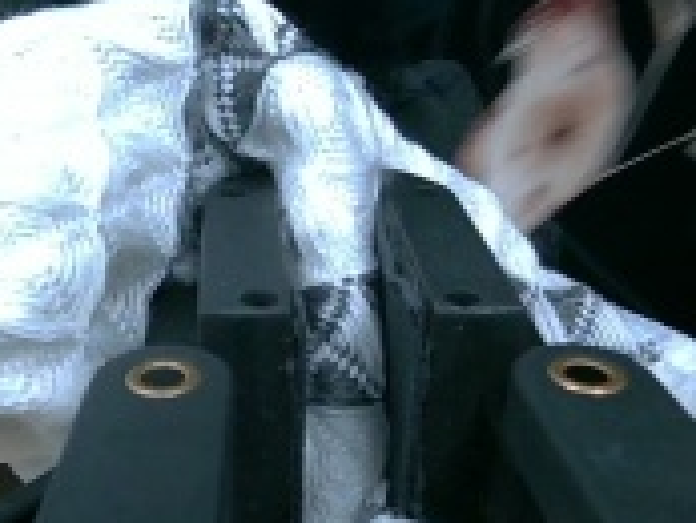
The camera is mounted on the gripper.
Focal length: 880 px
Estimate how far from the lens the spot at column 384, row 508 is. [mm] Approximately 93mm.
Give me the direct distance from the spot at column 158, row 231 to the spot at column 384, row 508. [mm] Approximately 40mm.
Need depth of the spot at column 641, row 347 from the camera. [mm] Approximately 107mm.
